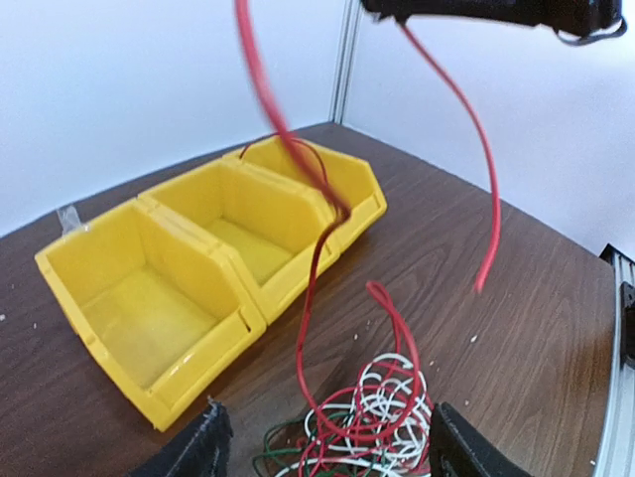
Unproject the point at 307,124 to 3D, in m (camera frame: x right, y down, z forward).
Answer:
(-0.045, -0.302, 0.775)

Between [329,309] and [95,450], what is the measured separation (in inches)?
9.68

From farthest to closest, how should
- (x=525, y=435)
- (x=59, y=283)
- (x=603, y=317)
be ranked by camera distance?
(x=603, y=317)
(x=525, y=435)
(x=59, y=283)

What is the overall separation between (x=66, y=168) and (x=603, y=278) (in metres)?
0.880

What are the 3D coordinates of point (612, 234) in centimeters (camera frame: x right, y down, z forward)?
(56.2, -2.9, 48.8)

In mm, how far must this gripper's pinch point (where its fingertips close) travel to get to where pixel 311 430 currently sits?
156

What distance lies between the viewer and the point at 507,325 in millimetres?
329

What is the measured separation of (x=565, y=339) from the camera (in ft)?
1.040

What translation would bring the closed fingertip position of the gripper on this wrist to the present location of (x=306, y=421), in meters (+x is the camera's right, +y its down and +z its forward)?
(-0.016, 0.076, 0.134)

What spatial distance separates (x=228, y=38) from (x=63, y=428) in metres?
0.607

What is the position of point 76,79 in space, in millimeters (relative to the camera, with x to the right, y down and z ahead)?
(-357, -244, 345)

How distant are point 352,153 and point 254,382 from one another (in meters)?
0.494

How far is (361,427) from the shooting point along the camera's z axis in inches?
8.69

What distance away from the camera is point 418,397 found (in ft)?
0.822

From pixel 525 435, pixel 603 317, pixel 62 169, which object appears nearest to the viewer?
pixel 525 435

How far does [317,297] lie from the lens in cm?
33.3

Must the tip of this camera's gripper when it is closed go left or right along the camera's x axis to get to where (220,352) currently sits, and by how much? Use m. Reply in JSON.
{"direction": "left", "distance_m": 0.078}

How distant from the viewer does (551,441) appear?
0.721 feet

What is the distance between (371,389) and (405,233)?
0.242 meters

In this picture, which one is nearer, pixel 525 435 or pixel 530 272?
pixel 525 435

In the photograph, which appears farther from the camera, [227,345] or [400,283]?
[400,283]

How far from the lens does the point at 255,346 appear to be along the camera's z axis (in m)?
0.278

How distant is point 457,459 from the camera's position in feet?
0.224

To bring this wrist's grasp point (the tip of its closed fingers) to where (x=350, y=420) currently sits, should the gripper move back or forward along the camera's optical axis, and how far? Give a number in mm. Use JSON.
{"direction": "forward", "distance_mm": 136}

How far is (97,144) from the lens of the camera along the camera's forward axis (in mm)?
424

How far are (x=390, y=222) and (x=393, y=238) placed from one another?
39 mm

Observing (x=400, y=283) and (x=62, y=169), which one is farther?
(x=62, y=169)
